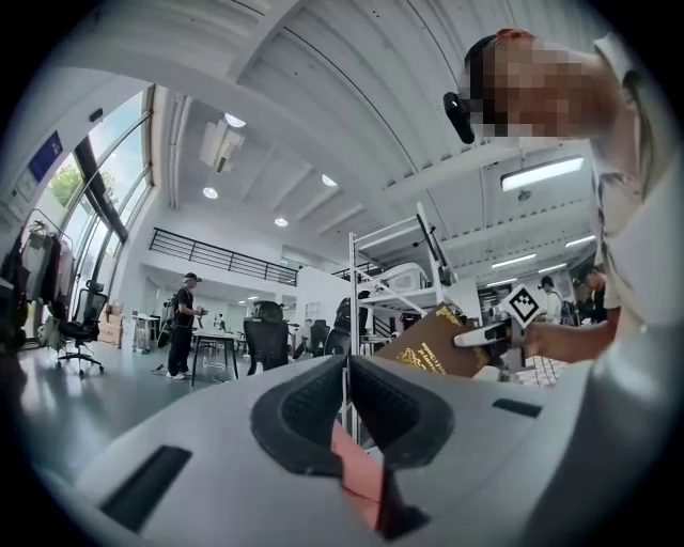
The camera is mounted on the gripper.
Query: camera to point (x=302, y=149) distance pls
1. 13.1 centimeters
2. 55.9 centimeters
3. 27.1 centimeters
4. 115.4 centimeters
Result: 4
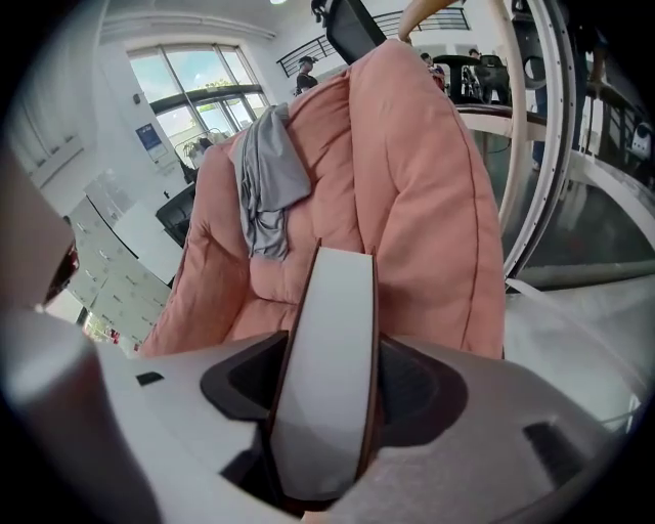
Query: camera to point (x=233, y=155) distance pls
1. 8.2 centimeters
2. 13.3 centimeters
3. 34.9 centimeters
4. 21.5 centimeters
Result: 3
